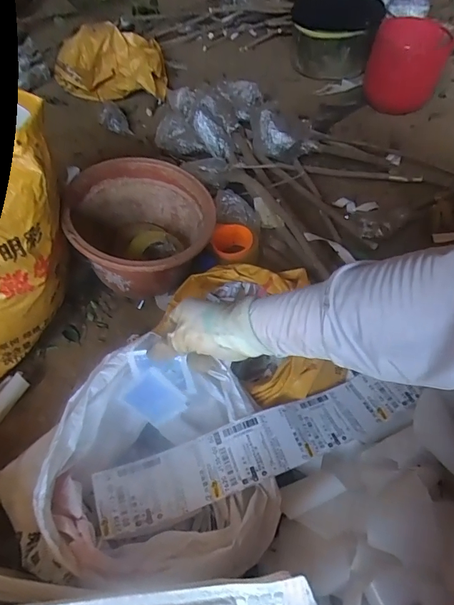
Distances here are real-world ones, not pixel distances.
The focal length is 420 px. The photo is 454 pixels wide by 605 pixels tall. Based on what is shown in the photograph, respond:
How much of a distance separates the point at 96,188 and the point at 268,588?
67.9cm

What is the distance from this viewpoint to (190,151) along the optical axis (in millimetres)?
1087

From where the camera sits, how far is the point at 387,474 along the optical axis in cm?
51.6

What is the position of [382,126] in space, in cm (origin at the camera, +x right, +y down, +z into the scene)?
(42.6, -48.3, 114.6)

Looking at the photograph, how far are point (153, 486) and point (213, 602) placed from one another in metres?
0.190

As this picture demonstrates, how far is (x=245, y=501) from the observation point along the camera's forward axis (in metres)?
0.487

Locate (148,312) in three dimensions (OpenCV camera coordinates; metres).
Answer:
(-0.150, 0.020, 0.801)

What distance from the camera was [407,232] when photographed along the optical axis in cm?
84.0

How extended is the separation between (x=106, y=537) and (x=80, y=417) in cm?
13.4

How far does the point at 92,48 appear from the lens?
1.270 metres

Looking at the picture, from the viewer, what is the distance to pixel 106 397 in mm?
517

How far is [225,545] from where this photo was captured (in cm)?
44.4

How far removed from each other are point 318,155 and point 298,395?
0.637 m

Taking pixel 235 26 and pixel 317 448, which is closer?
pixel 317 448

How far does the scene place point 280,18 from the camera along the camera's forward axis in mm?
1535

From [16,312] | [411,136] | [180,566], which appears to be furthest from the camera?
[411,136]

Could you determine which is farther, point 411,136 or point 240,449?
point 411,136

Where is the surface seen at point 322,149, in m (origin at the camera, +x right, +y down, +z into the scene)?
(0.224, -0.360, 0.982)

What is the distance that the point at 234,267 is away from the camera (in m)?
0.727

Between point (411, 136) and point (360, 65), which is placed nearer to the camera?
point (411, 136)

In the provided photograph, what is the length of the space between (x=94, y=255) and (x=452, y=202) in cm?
72.1

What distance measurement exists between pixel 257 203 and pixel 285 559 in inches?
25.60

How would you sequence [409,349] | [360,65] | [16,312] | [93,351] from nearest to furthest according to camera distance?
[409,349]
[16,312]
[93,351]
[360,65]
